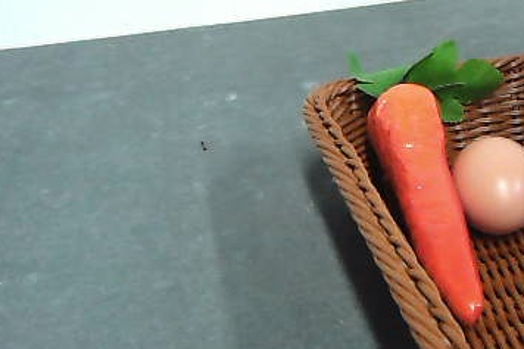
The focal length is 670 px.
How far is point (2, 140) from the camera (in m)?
0.515
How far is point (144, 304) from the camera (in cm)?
33.7
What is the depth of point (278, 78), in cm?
58.1
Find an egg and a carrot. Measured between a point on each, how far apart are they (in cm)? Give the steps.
Egg: at (496, 175), depth ≈ 32.5 cm
Carrot: at (405, 127), depth ≈ 34.0 cm
Gap in the image plane ≈ 4.9 cm
Depth gap = 34.0 − 32.5 = 1.5 cm
Straight-line distance = √(gap in the image plane² + depth gap²) = √(4.9² + 1.5²) = 5.1 cm
